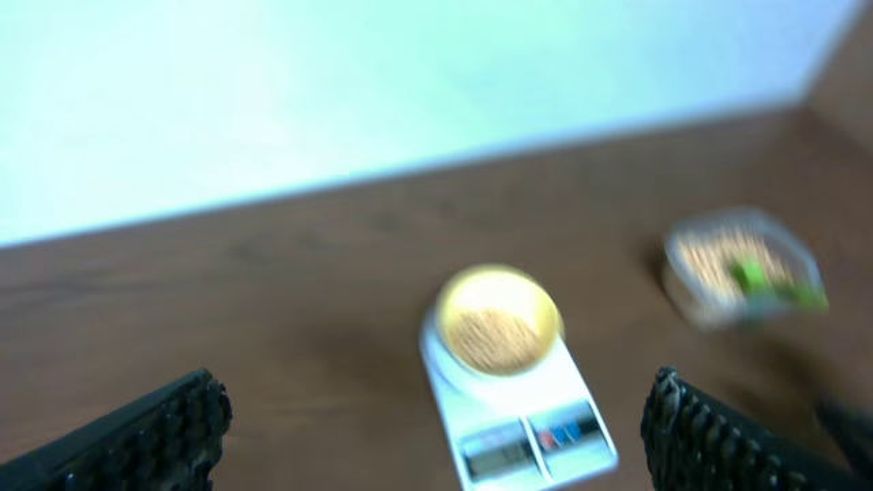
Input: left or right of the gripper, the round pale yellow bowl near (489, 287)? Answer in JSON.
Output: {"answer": "right"}
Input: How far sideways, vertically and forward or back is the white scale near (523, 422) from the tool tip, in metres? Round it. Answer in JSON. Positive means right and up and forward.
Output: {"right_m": 0.08, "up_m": -0.28, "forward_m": 0.25}
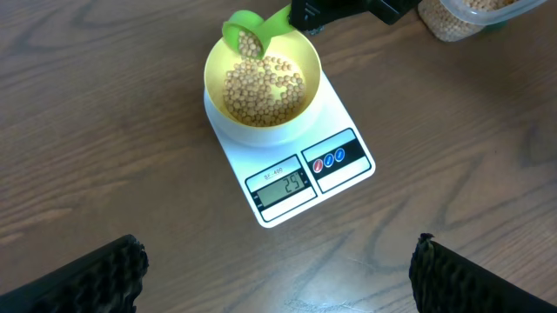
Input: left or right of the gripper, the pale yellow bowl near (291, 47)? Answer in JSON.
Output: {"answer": "right"}
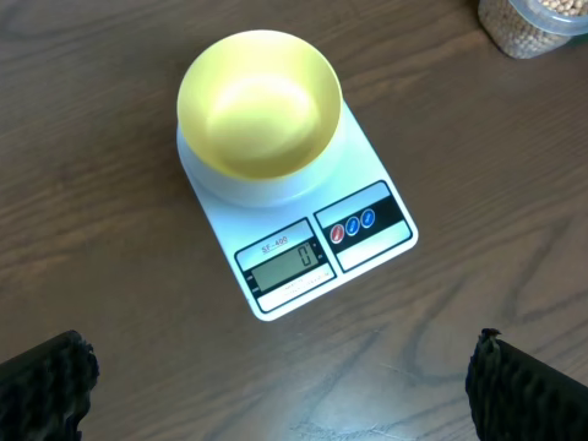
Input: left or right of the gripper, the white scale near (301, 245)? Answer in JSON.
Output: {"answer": "right"}
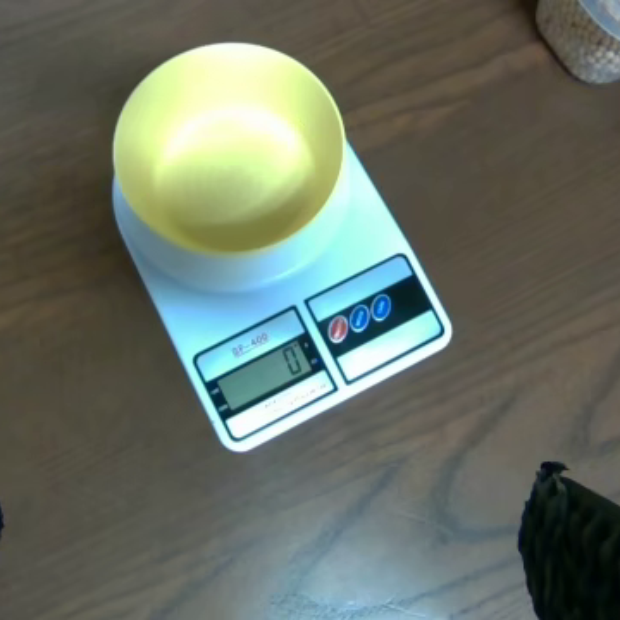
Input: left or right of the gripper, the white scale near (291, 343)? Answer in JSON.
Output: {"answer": "right"}
